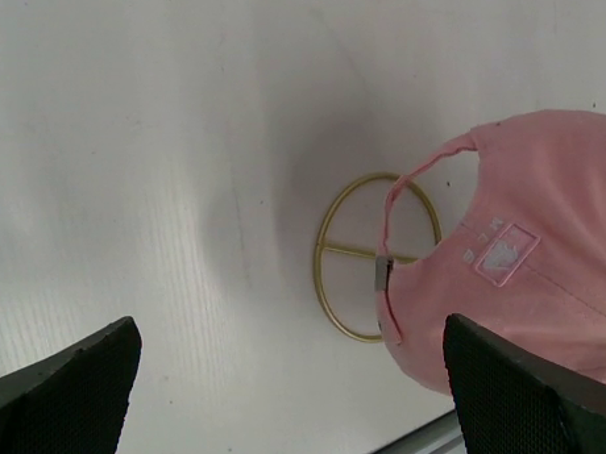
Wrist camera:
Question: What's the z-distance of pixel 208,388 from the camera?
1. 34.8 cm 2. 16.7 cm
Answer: 1. 34.8 cm

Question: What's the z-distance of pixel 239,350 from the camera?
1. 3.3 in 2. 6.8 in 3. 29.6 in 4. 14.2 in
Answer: 4. 14.2 in

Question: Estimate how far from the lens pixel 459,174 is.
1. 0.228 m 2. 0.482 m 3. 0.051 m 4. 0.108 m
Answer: 2. 0.482 m

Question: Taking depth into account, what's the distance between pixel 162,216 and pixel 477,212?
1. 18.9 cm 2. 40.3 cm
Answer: 1. 18.9 cm

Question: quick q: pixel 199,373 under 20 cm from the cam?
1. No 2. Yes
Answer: 1. No

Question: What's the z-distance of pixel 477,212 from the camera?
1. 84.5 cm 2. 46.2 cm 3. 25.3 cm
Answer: 3. 25.3 cm

